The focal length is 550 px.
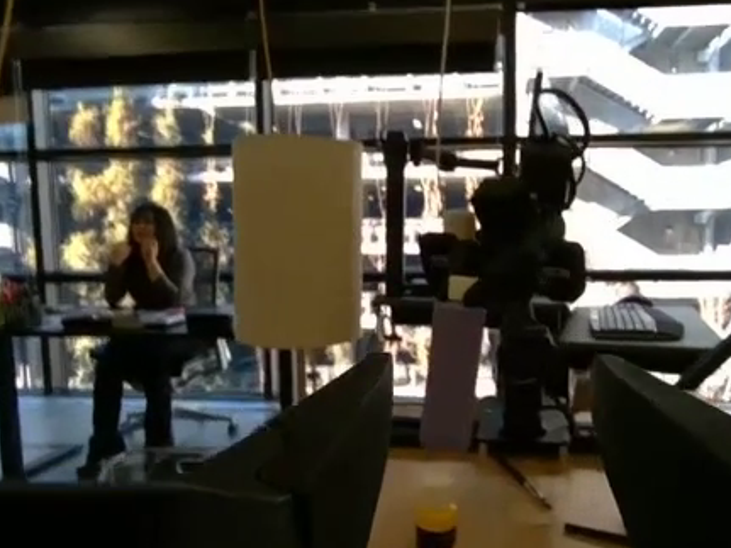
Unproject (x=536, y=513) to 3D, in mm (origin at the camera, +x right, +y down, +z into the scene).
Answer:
(184, 258, 566)

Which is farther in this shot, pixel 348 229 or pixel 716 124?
pixel 716 124

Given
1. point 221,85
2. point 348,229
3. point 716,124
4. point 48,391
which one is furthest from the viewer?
point 48,391

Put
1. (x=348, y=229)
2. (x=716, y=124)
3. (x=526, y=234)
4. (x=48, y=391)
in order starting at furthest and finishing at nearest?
(x=48, y=391), (x=716, y=124), (x=348, y=229), (x=526, y=234)

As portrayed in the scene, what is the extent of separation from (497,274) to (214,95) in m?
3.41

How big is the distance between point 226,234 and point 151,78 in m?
1.06

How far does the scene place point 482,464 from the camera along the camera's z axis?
69.7 centimetres

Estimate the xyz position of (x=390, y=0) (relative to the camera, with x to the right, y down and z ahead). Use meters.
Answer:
(0.154, -1.573, 3.177)

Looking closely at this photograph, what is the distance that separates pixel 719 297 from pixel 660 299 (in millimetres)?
357

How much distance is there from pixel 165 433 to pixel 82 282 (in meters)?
1.49

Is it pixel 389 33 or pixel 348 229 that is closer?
pixel 348 229

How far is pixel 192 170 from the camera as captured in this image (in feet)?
12.01

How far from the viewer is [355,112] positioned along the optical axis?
3.41 meters

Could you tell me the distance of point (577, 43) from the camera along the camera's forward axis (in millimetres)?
3128

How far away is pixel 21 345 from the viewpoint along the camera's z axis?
3844 mm

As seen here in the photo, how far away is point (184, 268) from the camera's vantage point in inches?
119.25

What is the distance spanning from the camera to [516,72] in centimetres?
319.9

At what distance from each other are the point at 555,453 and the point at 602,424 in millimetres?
684

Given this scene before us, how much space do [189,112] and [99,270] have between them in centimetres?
120.3

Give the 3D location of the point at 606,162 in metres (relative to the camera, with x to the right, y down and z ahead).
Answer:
(1.465, -0.684, 3.182)

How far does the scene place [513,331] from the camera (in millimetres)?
693

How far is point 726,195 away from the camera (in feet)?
9.98

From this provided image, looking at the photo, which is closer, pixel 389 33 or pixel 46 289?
pixel 389 33
